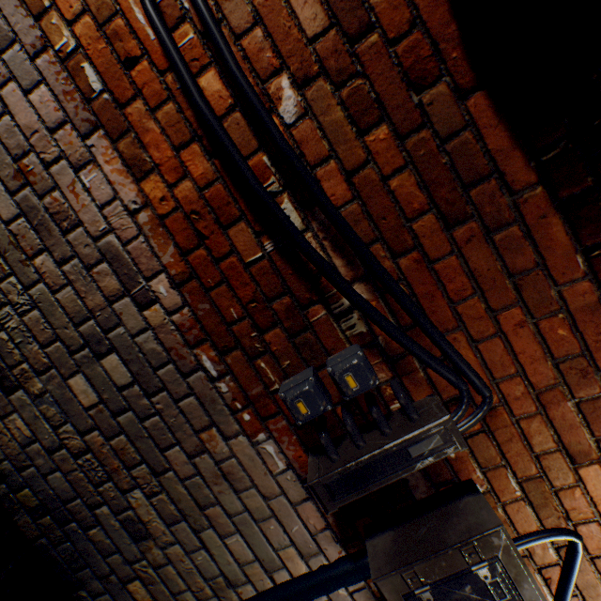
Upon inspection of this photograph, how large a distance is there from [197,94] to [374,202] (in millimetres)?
650

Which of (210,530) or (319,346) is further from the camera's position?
(210,530)

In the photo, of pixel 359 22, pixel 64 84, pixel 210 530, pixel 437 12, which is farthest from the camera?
pixel 210 530

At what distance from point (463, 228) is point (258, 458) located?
3.79 feet

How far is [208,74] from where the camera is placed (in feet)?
3.30

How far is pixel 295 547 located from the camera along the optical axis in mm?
1295

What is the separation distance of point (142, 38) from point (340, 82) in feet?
2.27

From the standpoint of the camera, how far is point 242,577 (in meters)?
1.34

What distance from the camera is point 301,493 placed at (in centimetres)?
125

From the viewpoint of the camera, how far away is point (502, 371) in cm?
103

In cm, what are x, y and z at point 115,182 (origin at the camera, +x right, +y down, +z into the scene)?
(-69, -44, 111)

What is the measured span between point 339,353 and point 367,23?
1035 mm

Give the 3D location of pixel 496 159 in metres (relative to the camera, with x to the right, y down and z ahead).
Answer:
(0.57, -0.41, 0.88)

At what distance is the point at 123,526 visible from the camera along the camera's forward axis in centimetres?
135

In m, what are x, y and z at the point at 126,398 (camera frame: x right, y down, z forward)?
(-0.73, 0.41, 1.25)

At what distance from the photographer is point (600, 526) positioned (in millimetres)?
1082

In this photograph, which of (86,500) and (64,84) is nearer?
(64,84)

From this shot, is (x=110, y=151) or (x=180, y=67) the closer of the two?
(x=180, y=67)

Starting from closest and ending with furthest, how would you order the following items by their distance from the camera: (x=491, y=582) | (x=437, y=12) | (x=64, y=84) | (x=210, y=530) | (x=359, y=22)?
(x=437, y=12)
(x=359, y=22)
(x=491, y=582)
(x=64, y=84)
(x=210, y=530)

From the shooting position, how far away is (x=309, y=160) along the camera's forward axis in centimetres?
101

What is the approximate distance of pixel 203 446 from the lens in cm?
126

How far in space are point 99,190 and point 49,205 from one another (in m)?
0.21

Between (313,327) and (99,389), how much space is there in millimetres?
939
